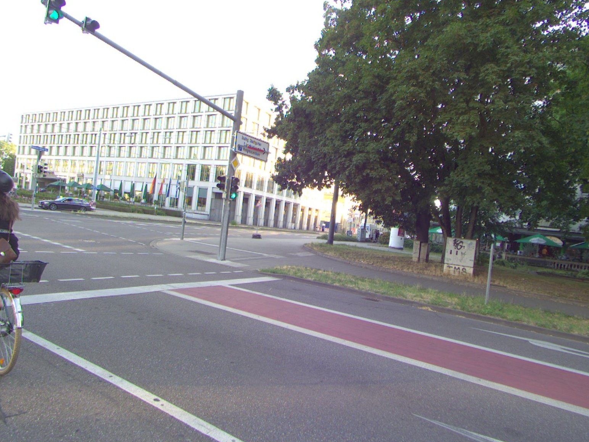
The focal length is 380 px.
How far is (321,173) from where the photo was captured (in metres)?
17.1

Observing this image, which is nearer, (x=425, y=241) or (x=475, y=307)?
(x=475, y=307)

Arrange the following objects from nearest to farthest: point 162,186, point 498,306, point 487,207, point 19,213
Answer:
point 19,213
point 498,306
point 487,207
point 162,186

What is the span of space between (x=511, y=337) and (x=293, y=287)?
5.39 metres

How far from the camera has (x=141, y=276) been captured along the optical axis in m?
8.86

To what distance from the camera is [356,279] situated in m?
13.1

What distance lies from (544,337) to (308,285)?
596 cm

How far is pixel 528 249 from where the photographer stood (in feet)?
134

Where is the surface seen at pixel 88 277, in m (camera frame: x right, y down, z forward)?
(-4.42, 1.17, 7.98)

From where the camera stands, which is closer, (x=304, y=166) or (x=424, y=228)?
(x=304, y=166)

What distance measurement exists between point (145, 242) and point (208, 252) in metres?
3.36

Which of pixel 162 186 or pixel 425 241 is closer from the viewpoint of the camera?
pixel 425 241

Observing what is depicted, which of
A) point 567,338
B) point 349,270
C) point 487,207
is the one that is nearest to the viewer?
point 567,338

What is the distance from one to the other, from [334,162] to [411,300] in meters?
7.78

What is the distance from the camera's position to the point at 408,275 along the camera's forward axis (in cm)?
1580

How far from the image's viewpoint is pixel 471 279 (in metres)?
15.3

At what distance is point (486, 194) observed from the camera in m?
12.3

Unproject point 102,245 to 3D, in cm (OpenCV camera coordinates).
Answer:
(-756, 92, 1468)

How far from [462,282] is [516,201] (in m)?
3.58

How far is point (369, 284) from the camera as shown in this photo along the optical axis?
1187 cm

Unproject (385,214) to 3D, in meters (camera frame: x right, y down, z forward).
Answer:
(5.01, -0.35, 20.91)

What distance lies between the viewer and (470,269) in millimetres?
15573

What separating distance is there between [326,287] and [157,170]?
244 feet
